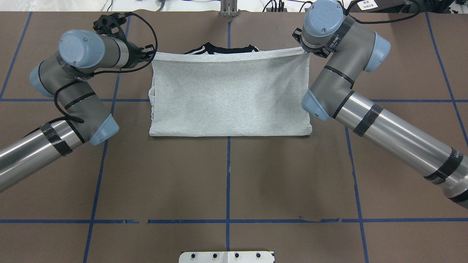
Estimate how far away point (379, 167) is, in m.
0.821
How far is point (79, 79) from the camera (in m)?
0.584
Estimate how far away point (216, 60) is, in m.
0.862
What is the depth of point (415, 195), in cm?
79.2
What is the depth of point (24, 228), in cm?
73.8
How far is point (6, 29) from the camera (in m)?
0.990
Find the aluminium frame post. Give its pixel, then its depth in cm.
(228, 8), 99.1 cm
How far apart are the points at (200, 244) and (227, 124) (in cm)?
37.6
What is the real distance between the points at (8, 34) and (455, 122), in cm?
167.0
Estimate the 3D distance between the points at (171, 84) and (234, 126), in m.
0.269
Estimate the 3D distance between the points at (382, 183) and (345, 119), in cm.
37.1
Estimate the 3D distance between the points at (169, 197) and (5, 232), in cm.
46.9
